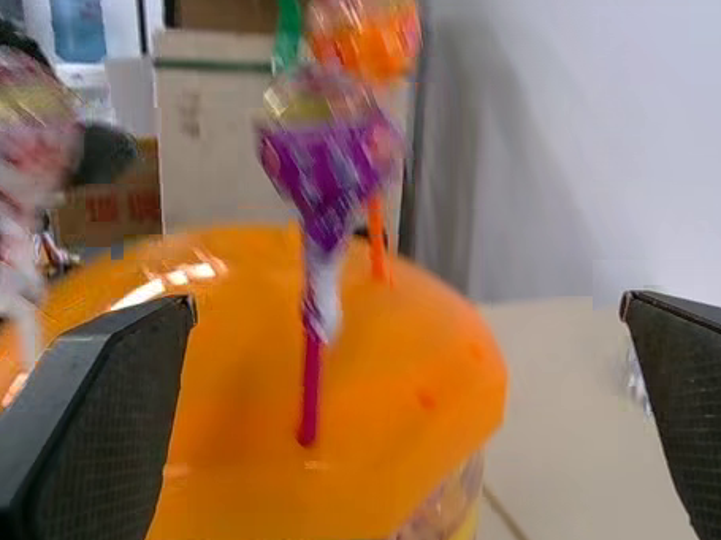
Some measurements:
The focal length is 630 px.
Q: From the camera, how far is the purple-stick lollipop seen at (x=322, y=157), in inches? Roughly is fine. Return JSON.
A: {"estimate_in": 5}
Q: From the camera, how far is the spot at (x=710, y=499), in inches? Roughly is fine. Return JSON.
A: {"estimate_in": 3}
Q: From the camera, how far is the spot at (x=179, y=308), in inches? Roughly is fine. Return JSON.
A: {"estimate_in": 4}
Q: From the camera, how far is the spot at (x=336, y=86), in inches? Roughly is fine. Return JSON.
A: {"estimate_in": 5}
